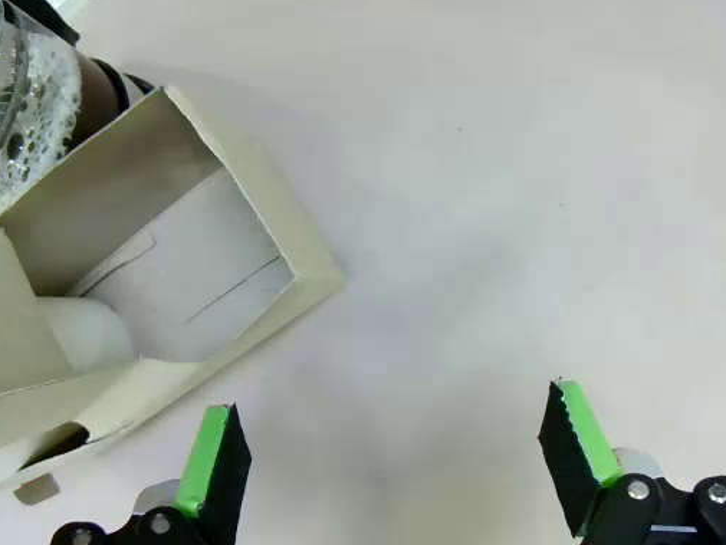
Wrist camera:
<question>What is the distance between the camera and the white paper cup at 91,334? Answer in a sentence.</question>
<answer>The camera is 223 mm from the white paper cup at 91,334.</answer>
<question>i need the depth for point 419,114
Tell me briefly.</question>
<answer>Roughly 242 mm.</answer>
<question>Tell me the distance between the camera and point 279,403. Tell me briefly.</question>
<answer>241 mm or so.</answer>
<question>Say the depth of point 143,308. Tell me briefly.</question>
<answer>About 256 mm from the camera.</answer>
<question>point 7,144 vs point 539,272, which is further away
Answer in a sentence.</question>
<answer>Point 539,272 is further.</answer>
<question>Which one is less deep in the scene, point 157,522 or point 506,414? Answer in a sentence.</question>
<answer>The nearer one is point 157,522.</answer>
